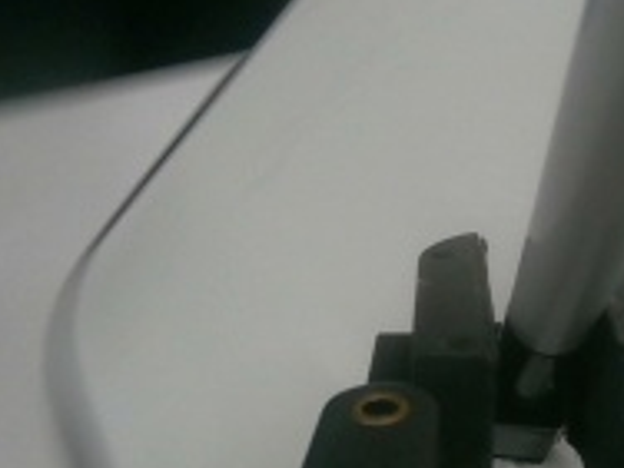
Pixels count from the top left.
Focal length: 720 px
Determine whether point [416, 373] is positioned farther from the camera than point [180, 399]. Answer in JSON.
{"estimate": false}
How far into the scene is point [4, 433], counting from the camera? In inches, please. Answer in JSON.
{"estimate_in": 9.0}
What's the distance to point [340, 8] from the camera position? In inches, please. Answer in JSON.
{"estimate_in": 8.1}
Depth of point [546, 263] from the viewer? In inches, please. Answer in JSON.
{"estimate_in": 2.9}
